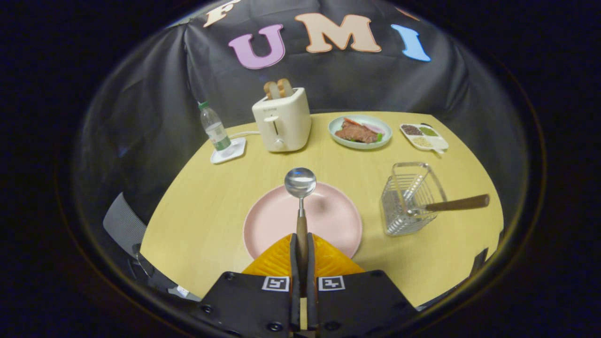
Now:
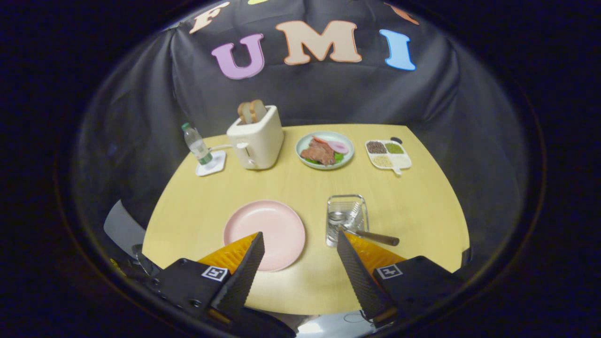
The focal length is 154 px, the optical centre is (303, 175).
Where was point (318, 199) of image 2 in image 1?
[364, 180]
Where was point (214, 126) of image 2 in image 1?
[232, 117]
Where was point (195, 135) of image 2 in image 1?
[213, 117]
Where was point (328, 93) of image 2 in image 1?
[352, 80]
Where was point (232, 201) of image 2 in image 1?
[255, 187]
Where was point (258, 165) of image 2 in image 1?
[287, 145]
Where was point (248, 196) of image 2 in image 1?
[276, 181]
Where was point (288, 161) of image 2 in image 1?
[320, 143]
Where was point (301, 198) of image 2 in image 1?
[344, 179]
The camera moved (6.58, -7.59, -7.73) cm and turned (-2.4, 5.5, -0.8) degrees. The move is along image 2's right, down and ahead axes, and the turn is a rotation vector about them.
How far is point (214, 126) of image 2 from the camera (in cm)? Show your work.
Same point in image 1: (232, 117)
Lens distortion: too large to triangulate
Estimated depth ≈ 80.0 cm
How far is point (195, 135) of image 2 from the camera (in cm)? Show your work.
Same point in image 1: (213, 117)
Lens distortion: too large to triangulate
Estimated depth ≈ 44.2 cm
